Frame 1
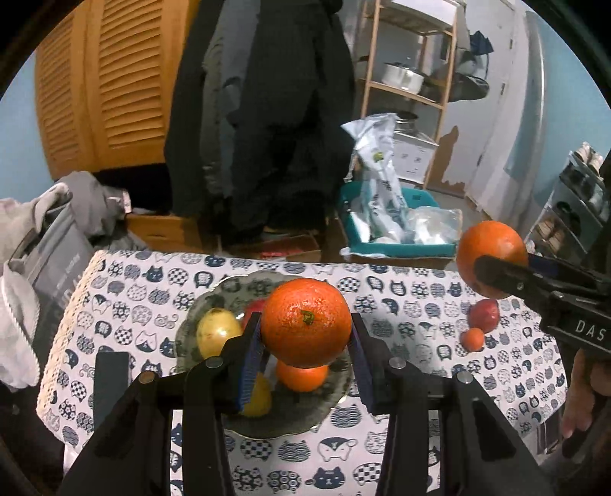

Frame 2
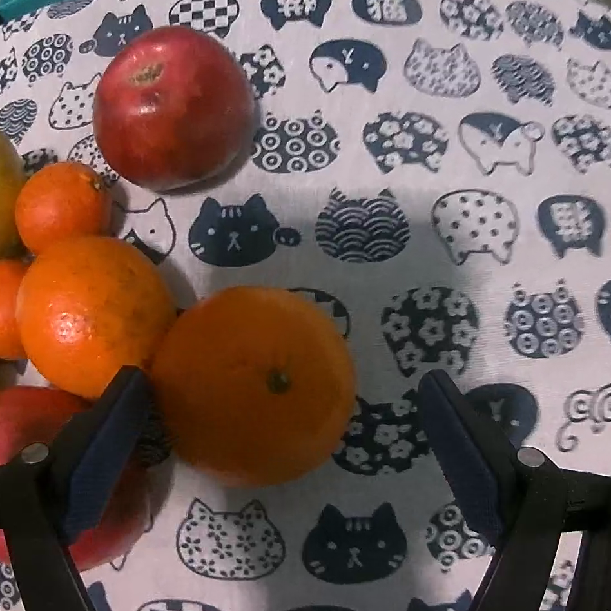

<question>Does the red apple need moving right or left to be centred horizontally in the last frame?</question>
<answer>right</answer>
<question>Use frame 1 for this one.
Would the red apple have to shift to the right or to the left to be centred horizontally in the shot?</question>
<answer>left</answer>
